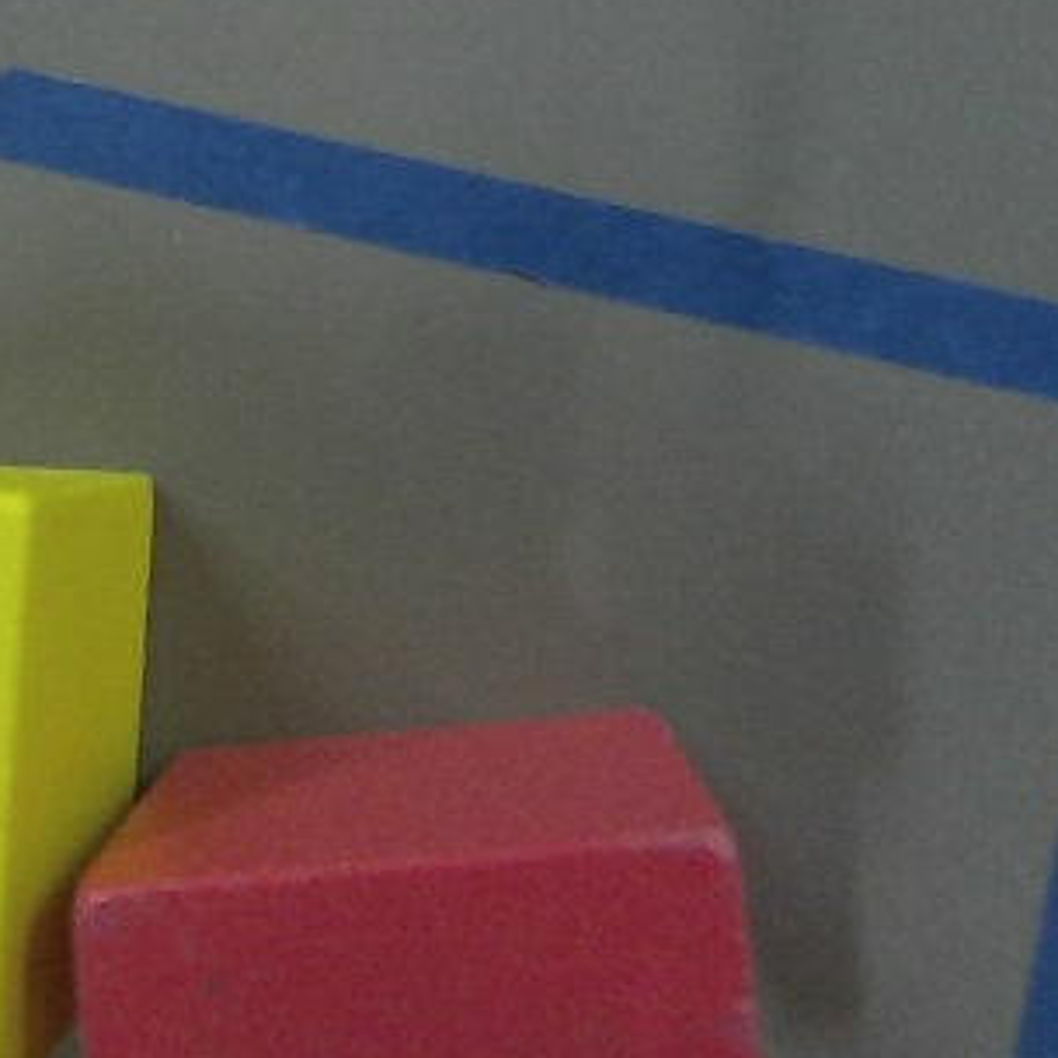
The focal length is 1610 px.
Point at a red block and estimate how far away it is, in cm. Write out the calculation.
Position in the image: (464, 920)
Edge pixels: (78, 917), (743, 917)
Apparent size = 743 - 78 = 665 px
Actual size ~ 4.8 cm
Depth = focal length * actual size / apparent size = 1610 * 4.8 / 665 = 11.6 cm
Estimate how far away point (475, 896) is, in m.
0.12
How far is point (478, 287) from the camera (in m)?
0.17
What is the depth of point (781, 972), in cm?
16.3
